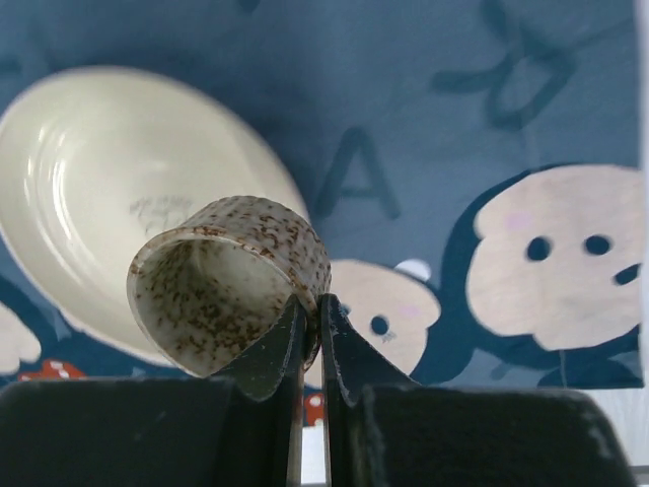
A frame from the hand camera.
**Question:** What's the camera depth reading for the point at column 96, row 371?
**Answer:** About 36 cm.

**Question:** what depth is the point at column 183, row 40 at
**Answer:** About 20 cm.

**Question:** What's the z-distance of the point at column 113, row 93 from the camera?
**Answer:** About 20 cm.

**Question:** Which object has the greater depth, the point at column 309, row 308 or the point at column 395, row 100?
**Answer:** The point at column 395, row 100.

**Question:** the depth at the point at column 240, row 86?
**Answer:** About 21 cm.

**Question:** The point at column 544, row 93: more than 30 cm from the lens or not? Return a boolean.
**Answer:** False

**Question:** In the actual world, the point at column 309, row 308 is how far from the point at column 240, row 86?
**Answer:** About 14 cm.

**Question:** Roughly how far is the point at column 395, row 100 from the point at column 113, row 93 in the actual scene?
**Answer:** About 15 cm.

